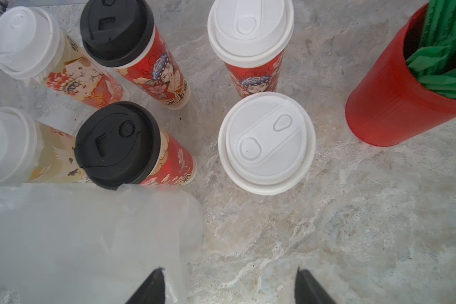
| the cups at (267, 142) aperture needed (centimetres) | 9.0 |
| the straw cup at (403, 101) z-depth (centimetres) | 22.4 |
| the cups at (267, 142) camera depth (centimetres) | 18.8 |
